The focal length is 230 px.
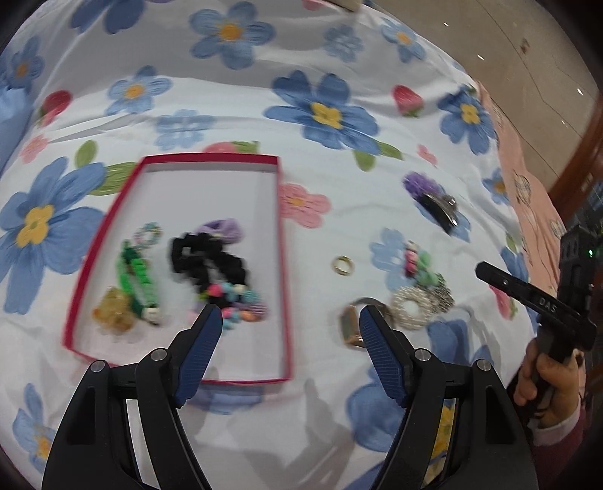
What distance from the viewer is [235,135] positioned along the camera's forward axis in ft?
1.181

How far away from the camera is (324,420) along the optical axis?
13.9cm

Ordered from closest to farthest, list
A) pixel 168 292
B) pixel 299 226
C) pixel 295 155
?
pixel 168 292, pixel 299 226, pixel 295 155

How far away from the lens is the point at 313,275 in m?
0.247

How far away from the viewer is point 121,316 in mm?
161

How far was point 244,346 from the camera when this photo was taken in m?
0.187

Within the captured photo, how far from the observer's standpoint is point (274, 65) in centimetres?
39.3

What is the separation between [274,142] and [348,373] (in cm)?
35.6

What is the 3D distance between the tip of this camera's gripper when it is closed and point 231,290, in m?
0.084

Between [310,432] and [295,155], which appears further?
[295,155]

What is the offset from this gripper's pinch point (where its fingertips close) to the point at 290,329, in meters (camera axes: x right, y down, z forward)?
(0.000, 0.034, 0.058)

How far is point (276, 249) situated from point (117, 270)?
183mm

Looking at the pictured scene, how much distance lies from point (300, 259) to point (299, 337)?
0.089 meters

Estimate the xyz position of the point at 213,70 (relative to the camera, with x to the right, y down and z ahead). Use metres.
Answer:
(-0.161, -0.370, 0.361)

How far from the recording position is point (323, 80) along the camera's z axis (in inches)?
17.72

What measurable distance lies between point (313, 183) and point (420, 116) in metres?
0.511

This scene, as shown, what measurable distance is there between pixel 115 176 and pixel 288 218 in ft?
0.895

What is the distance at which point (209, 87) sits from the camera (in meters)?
0.378

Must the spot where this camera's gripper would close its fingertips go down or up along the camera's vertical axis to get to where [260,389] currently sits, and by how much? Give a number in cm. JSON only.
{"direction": "down", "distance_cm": 8.3}

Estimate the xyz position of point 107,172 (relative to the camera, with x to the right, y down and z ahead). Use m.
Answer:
(-0.282, -0.115, 0.261)

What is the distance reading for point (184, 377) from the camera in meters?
0.065

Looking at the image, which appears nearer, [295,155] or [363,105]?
[295,155]

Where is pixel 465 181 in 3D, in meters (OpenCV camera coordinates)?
(0.533, -0.202, 0.543)

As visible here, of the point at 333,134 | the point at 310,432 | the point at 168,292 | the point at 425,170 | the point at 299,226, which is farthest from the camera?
the point at 425,170

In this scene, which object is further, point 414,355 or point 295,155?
point 295,155

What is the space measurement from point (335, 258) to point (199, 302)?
158 mm

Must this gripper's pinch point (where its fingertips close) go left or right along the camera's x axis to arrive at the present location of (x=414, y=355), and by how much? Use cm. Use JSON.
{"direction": "right", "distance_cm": 4.6}
